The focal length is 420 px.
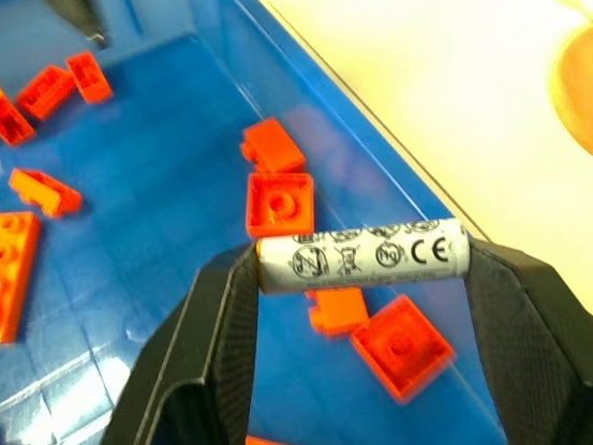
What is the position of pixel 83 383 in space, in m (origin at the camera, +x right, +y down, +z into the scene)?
(-0.091, 0.068, 0.178)

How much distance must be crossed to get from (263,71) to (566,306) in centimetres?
18.2

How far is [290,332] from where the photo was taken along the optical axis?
0.187 m

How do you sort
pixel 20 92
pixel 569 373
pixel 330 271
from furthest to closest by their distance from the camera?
pixel 20 92
pixel 330 271
pixel 569 373

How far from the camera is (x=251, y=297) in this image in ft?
0.288

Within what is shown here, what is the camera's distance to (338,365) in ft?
0.593

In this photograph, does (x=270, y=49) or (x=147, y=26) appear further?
(x=147, y=26)

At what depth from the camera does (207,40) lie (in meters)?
0.261

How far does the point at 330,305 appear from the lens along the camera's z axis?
0.182 metres

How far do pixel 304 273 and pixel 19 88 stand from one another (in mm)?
240

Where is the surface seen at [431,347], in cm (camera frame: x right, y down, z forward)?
(5.7, 5.3, 17.8)

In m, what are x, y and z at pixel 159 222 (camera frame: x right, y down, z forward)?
(-0.069, 0.000, 0.214)

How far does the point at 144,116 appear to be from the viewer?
0.246m

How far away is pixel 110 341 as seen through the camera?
187mm

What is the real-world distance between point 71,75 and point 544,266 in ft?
0.873

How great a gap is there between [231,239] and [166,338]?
143mm

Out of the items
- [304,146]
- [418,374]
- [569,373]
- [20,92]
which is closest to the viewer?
[569,373]

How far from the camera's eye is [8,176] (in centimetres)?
22.4

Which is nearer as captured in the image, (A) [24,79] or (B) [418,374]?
(B) [418,374]

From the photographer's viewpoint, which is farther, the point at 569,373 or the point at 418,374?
the point at 418,374

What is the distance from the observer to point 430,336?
17.8cm

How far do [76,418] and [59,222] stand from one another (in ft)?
0.311

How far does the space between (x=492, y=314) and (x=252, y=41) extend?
0.175m
